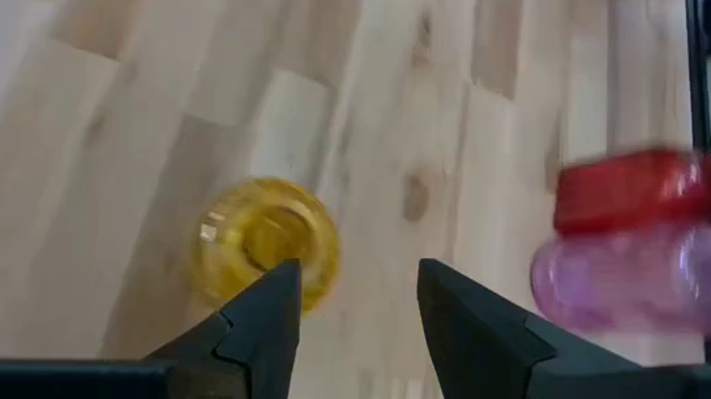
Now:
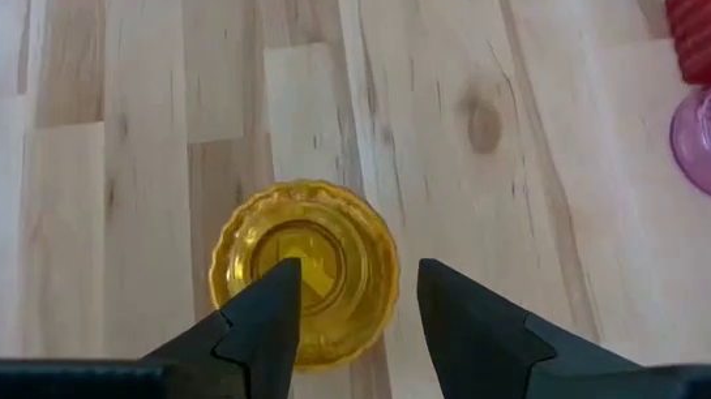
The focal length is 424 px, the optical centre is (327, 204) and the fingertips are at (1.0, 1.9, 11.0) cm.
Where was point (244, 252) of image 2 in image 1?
[237, 221]
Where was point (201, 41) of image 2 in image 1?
[228, 35]
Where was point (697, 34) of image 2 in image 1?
[570, 200]
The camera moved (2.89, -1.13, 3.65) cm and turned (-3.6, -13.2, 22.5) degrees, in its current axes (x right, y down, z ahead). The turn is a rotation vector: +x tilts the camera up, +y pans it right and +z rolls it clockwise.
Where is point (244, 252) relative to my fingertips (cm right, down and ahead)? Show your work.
In image 1: (237, 221)
Lens distortion: small
With the camera's turn undone = (237, 221) rotated by (3.6, 13.2, -22.5) degrees = (342, 208)
Shift in x = 342 - 244 = 98 px
Pixels from centre = 342 - 327 = 15 px
Depth = (focal length * move right - pixels from centre * move ahead) / shift = (424 * 2.89 - 15 * 3.65) / 98 = (1225.36 - 54.75) / 98 = 1170.61 / 98 = 11.9 cm
Right of the camera = (x - centre x) * depth / focal length = (244 - 327) * 11.9 / 424 = -2.3 cm
Down from the camera = (y - centre y) * depth / focal length = (252 - 204) * 11.9 / 424 = 1.3 cm
From the fingertips = (right, down, depth) - fingertips = (-2.3, 1.3, 11.9) - (1.0, 1.9, 11.0) = (-3.3, -0.6, 0.9) cm
Would the fingertips close on that exact spot? maybe
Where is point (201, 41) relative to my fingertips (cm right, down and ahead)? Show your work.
In image 1: (228, 35)
Lens distortion: small
With the camera's turn undone = (228, 35) rotated by (3.6, 13.2, -22.5) degrees = (263, 44)
Shift in x = 263 - 201 = 62 px
Pixels from centre = 263 - 327 = -64 px
Depth = (focal length * move right - pixels from centre * move ahead) / shift = (424 * 2.89 - (-64) * 3.65) / 62 = (1225.36 - (-233.6)) / 62 = 1458.96 / 62 = 23.5 cm
Right of the camera = (x - centre x) * depth / focal length = (201 - 327) * 23.5 / 424 = -7.0 cm
Down from the camera = (y - centre y) * depth / focal length = (41 - 204) * 23.5 / 424 = -9.0 cm
From the fingertips = (right, down, depth) - fingertips = (-7.0, -9.0, 23.5) - (1.0, 1.9, 11.0) = (-8.0, -10.9, 12.5) cm
Would the fingertips close on that exact spot? no
